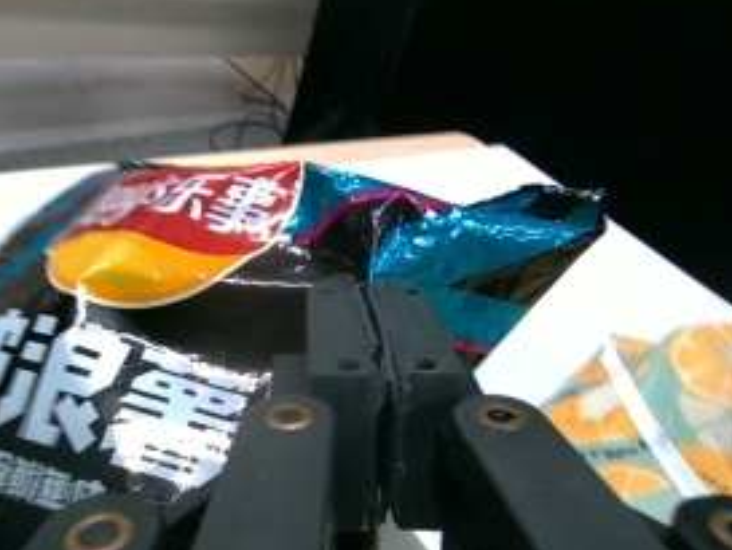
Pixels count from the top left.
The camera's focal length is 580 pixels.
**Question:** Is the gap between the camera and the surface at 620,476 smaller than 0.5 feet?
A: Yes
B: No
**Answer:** B

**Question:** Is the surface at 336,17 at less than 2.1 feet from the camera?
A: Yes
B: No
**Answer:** B

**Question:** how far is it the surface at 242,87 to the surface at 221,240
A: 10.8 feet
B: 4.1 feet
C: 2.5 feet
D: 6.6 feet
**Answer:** D

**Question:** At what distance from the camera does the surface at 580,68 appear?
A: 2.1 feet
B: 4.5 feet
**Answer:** B

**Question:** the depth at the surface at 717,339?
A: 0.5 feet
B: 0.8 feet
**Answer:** B

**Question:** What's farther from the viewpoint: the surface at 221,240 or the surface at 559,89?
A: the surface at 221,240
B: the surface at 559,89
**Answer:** B

